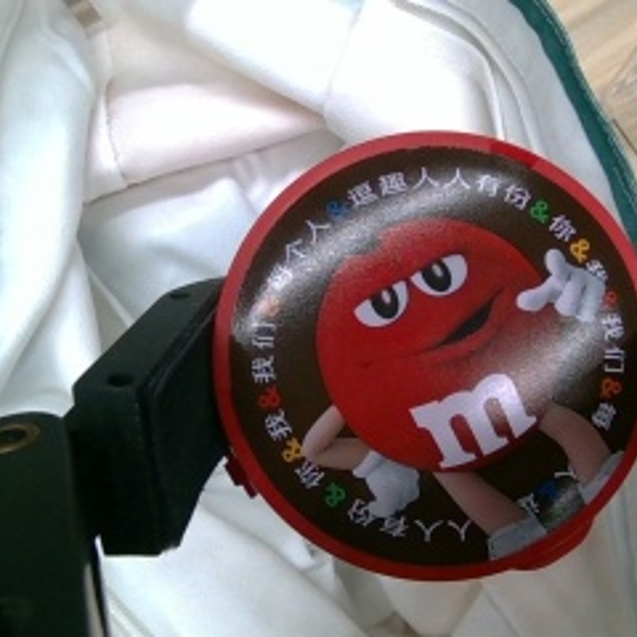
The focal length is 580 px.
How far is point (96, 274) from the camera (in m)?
0.25
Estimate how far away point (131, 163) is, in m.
0.23
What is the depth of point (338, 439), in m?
0.09
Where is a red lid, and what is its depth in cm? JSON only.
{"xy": [439, 364], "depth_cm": 8.5}
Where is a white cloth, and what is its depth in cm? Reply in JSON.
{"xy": [104, 152], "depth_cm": 22.9}
